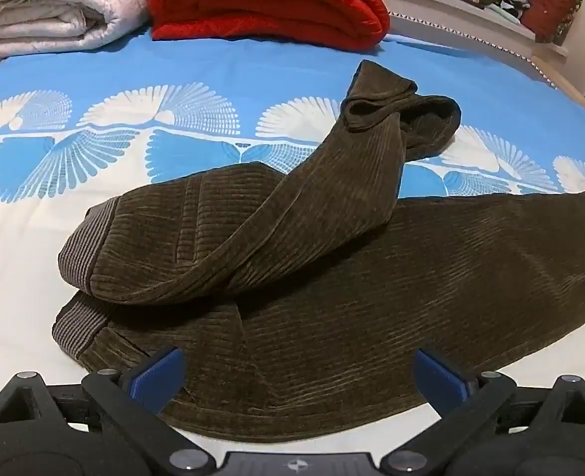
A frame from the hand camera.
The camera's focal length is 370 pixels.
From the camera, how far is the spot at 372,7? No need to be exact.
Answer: 78 cm
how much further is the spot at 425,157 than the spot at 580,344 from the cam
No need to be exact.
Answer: 22 cm
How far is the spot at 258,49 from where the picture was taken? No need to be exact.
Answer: 83 cm
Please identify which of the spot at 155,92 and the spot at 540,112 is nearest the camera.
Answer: The spot at 155,92
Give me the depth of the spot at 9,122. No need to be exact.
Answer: 56 cm
